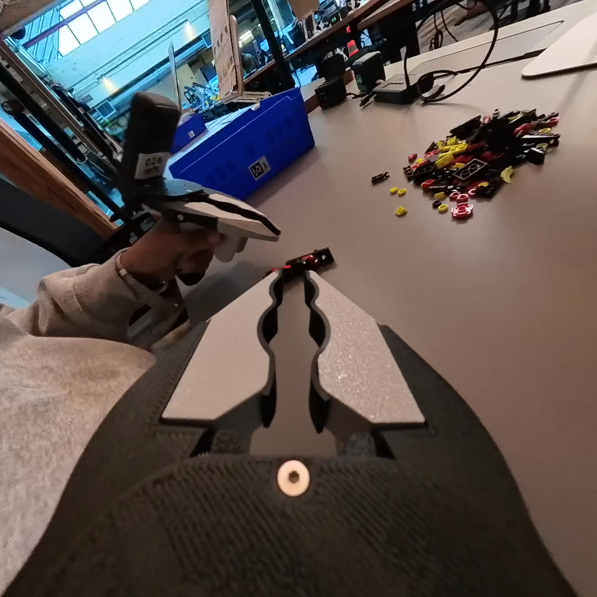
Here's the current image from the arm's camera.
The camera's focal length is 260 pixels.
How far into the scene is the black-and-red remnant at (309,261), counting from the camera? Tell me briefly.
Maybe 0.269 m.

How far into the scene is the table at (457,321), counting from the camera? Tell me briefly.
Maybe 0.173 m.

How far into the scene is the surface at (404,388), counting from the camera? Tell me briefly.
Maybe 0.072 m.

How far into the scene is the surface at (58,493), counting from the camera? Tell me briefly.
Maybe 0.147 m.

